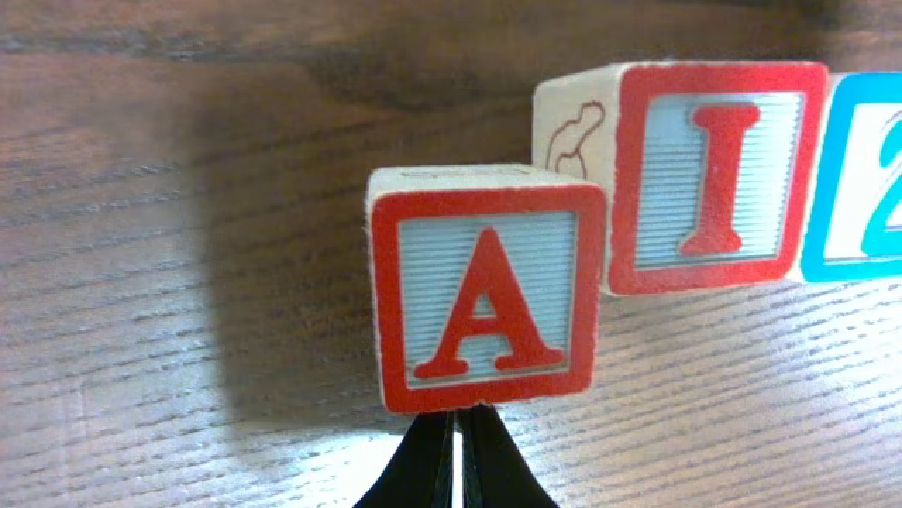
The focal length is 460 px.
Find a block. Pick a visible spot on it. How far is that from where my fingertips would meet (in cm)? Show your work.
Where the fingertips would meet: pixel (449, 417), depth ~ 9.5 cm
Block: pixel (486, 232), depth ~ 5.6 cm
Ahead = object depth - fingertip depth = 5.6 - 9.5 = -3.9 cm
Right of the fingertips ~ 0.5 cm
Down from the fingertips ~ -3.6 cm
Straight-line distance = sqrt(ahead**2 + right**2 + down**2) = sqrt((-3.9)**2 + 0.5**2 + (-3.6)**2) = 5.3 cm
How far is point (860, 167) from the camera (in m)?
0.07
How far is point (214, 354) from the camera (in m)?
0.09
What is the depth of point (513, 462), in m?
0.06
